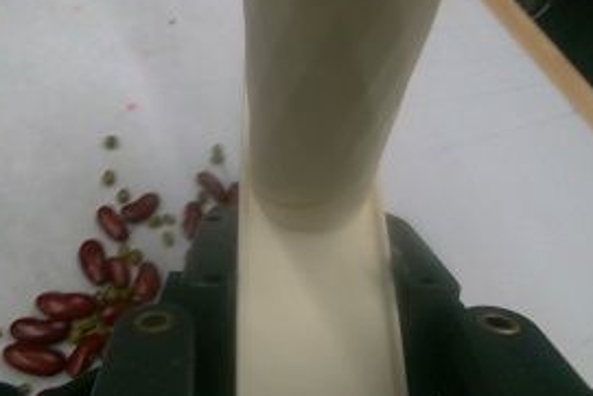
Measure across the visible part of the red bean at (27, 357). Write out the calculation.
Actual span ≈ 1.8 cm
Edge pixels: (2, 352), (62, 366)
Apparent span = sqrt((62 - 2)^2 + (366 - 352)^2) = 62 px
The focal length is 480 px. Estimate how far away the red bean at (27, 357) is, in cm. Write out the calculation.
Distance from the camera = focal length * actual span / apparent span = 480 * 1.8 / 62 = 13.9 cm
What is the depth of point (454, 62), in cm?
31.6
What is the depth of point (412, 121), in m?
0.267
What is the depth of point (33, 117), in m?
0.183
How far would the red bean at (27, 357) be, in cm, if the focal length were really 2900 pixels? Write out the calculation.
Distance from the camera = focal length * actual span / apparent span = 2900 * 1.8 / 62 = 84.2 cm
